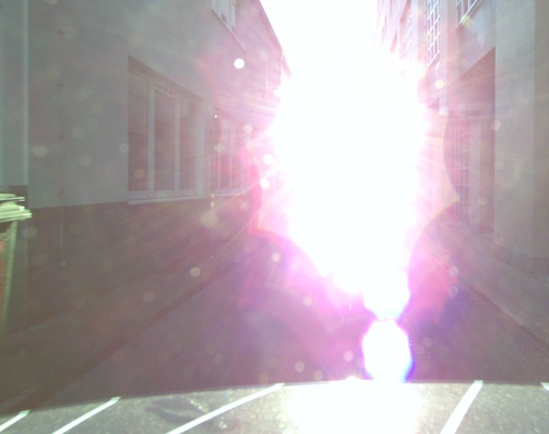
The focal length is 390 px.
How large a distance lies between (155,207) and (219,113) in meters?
3.31

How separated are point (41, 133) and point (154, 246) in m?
2.70

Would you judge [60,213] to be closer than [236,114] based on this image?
Yes

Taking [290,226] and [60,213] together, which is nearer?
[60,213]

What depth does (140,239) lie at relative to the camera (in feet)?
20.5

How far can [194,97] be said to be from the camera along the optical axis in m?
7.84

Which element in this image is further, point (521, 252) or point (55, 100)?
point (521, 252)

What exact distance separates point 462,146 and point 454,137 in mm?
1135

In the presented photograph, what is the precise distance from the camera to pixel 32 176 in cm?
430

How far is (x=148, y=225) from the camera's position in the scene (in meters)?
6.47

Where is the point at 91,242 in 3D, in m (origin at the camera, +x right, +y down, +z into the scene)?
(-2.09, 0.28, 5.17)

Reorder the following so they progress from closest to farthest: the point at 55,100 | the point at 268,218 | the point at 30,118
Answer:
1. the point at 30,118
2. the point at 55,100
3. the point at 268,218

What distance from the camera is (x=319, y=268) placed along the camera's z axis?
7.83 meters

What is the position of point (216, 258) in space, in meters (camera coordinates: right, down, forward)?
(-1.12, 0.85, 8.68)

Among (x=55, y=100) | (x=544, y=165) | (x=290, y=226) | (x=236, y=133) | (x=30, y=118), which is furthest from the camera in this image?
(x=290, y=226)

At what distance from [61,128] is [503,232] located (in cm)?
681

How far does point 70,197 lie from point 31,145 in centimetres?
73

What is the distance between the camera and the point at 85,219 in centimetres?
504

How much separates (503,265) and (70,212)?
6.69 m

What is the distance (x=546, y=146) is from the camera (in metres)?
5.28

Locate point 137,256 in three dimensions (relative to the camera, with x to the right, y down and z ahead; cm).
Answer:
(-190, 54, 620)

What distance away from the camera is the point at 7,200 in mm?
4076

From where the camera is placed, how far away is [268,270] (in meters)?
7.82
